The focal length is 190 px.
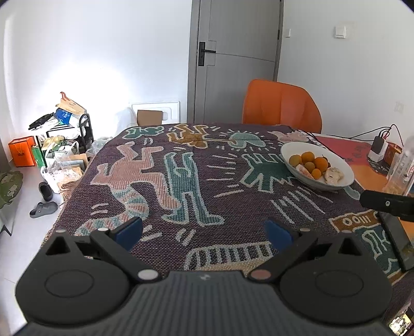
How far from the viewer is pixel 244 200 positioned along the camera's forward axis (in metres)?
0.342

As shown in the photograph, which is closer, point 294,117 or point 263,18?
point 294,117

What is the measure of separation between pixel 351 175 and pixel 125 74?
5.974 ft

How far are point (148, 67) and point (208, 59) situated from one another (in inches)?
21.76

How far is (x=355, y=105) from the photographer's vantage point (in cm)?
82.9

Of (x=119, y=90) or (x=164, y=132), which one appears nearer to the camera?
(x=164, y=132)

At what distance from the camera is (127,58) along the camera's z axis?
1.418 metres

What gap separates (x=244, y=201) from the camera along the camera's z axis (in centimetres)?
34.0

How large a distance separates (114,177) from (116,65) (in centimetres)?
158.8

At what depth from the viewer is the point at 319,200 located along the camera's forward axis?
340 millimetres

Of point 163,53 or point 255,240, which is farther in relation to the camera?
point 163,53

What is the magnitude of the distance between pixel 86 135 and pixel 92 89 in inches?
18.27

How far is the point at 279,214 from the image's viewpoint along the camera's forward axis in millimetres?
313

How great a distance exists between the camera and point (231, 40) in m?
1.460

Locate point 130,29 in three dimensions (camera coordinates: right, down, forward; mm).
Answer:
(-662, -1280, 1266)

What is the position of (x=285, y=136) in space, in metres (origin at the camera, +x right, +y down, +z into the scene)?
(0.276, -0.124, 0.606)

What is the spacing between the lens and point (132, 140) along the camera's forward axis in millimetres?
517
